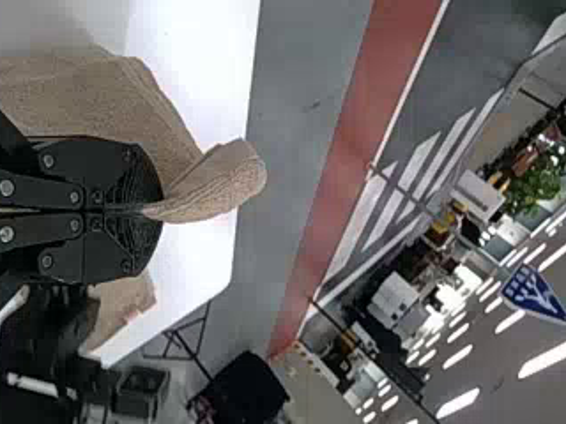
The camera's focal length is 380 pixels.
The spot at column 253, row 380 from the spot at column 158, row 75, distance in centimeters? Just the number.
467

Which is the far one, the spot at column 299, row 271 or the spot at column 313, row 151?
spot at column 299, row 271

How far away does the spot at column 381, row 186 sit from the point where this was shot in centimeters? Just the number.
447

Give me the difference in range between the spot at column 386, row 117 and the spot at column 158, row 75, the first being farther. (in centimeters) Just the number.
276

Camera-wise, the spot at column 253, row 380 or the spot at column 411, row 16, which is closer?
spot at column 411, row 16

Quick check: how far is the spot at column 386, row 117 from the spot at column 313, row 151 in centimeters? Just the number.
93

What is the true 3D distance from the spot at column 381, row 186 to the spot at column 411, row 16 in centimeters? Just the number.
229

